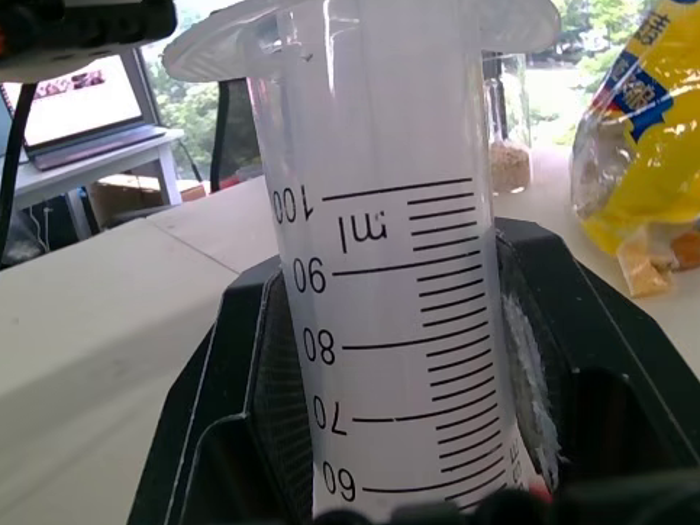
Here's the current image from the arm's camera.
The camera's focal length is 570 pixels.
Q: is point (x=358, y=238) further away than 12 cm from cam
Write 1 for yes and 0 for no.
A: 0
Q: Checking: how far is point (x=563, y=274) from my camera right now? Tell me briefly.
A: Measured from the camera, point (x=563, y=274) is 7.5 cm away.
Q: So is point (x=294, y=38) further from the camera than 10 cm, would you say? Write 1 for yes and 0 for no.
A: 0
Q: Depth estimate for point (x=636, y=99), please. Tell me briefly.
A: Looking through the camera, point (x=636, y=99) is about 29.3 cm away.
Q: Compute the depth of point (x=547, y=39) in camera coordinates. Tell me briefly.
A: The picture puts point (x=547, y=39) at a depth of 9.7 cm.
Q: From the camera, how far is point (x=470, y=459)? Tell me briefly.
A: Along the camera's viewing axis, point (x=470, y=459) is 8.4 cm out.
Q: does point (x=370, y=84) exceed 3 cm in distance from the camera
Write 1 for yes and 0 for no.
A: 1
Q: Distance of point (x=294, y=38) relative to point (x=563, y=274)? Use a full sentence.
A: Measured point to point, point (x=563, y=274) and point (x=294, y=38) are 4.7 cm apart.
